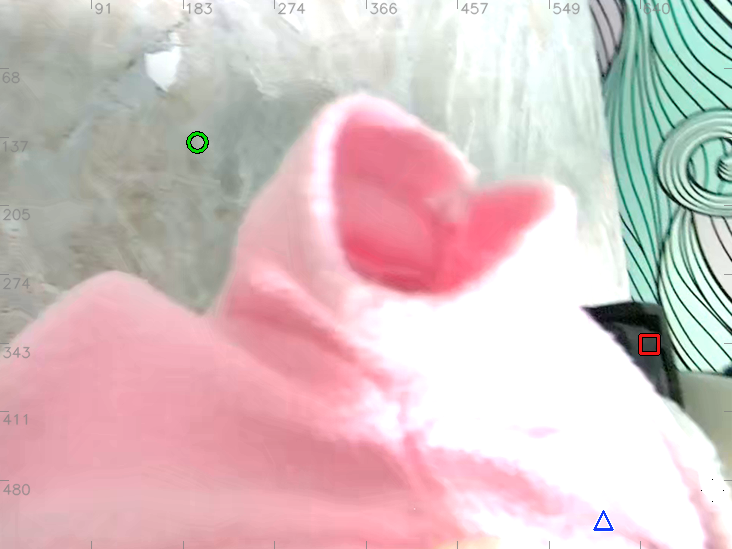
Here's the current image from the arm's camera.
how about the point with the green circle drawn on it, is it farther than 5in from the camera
Yes

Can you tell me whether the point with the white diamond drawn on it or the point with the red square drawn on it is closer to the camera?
point with the white diamond drawn on it

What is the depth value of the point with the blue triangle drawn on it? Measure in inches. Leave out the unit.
3.6

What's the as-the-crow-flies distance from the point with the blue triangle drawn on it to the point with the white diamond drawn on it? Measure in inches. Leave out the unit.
1.1

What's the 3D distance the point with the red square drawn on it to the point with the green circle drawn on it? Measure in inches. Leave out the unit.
7.4

